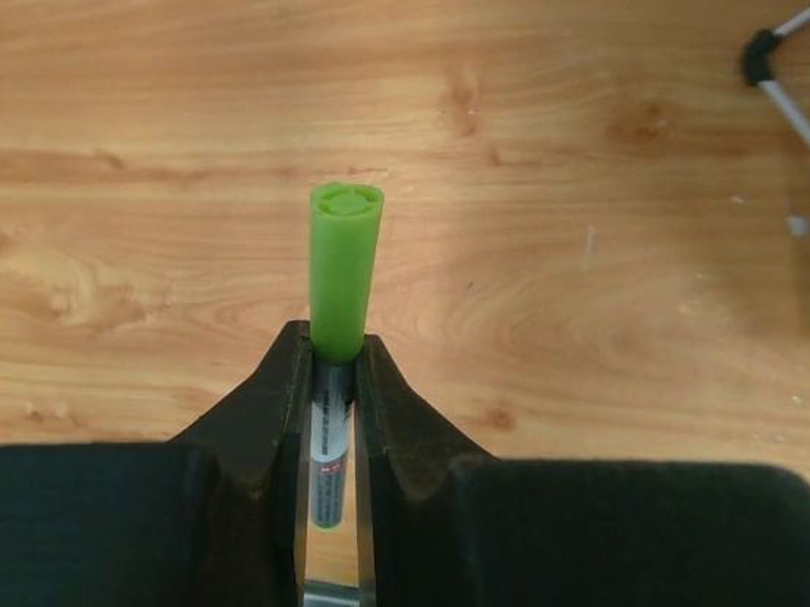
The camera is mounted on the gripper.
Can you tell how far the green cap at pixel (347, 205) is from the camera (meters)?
Looks like 0.103 meters.
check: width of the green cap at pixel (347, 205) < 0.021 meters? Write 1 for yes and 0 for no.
1
